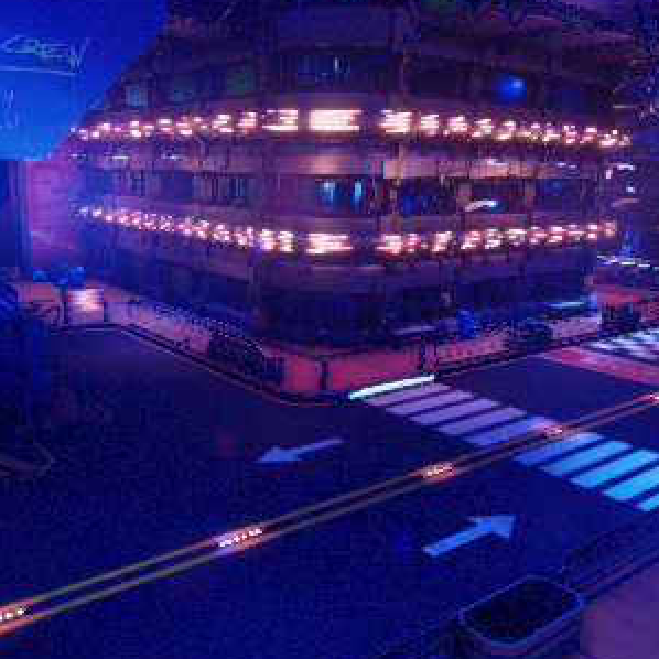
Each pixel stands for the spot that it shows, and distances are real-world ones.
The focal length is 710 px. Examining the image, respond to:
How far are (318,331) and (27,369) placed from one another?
1318cm

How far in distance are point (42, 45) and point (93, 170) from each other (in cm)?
2885

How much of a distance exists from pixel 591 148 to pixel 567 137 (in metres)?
3.77

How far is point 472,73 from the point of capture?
32193 millimetres

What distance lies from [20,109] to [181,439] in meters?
9.49

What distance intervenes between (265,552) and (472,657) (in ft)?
16.2

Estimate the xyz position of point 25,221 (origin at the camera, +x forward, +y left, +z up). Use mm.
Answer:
(42367, 19052, 6674)

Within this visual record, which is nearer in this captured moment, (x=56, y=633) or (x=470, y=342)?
(x=56, y=633)

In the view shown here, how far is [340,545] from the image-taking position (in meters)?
14.5

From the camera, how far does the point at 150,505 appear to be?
50.9ft

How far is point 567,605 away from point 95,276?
3874 cm

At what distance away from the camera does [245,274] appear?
31801 millimetres

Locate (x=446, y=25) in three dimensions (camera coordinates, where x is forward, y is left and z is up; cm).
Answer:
(2847, -423, 1151)

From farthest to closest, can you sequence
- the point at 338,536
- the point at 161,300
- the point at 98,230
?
the point at 98,230
the point at 161,300
the point at 338,536

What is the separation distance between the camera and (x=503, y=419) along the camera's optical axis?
75.2 feet

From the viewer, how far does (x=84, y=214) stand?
142 ft

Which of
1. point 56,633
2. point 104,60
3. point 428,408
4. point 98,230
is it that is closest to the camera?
point 56,633

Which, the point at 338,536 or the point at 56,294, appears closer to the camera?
the point at 338,536

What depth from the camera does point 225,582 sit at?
12813 millimetres

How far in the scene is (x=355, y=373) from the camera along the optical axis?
86.7ft

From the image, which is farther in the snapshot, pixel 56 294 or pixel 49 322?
pixel 56 294

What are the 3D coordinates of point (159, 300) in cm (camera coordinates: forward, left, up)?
(3816, 950, 151)

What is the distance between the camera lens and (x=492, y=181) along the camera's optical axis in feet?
114
